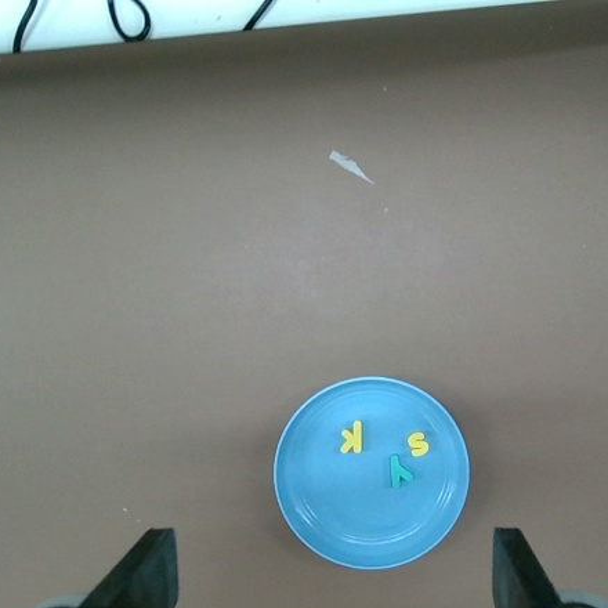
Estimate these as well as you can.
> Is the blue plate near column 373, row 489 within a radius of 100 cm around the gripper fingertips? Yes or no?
Yes
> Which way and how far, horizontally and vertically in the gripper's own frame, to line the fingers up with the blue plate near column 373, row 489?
Right 1.3 cm and down 13.1 cm
